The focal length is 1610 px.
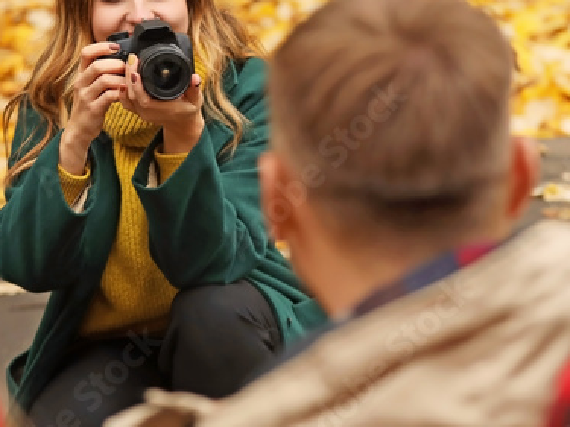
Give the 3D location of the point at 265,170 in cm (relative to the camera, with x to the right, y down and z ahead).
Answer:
(-2, -5, 176)

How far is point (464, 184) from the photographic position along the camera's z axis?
1.65m

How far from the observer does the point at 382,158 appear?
162 cm

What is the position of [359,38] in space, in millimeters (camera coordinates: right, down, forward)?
(77, -182, 1673)

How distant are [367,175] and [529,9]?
585 cm

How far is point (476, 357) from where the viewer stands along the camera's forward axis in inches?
61.4

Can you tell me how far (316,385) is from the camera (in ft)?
5.18

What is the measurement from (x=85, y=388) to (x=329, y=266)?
4.73ft

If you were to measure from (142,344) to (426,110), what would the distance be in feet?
5.30

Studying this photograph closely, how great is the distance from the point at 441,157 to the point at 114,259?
155 cm

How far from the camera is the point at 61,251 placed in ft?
9.80

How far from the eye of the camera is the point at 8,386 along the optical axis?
391 centimetres

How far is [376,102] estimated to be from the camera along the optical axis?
5.34ft

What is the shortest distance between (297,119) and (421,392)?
1.03 ft

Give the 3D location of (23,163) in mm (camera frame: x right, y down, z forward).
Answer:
(-503, -98, 3188)

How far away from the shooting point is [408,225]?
65.2 inches

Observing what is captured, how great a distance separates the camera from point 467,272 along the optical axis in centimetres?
155

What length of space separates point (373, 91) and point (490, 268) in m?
0.22
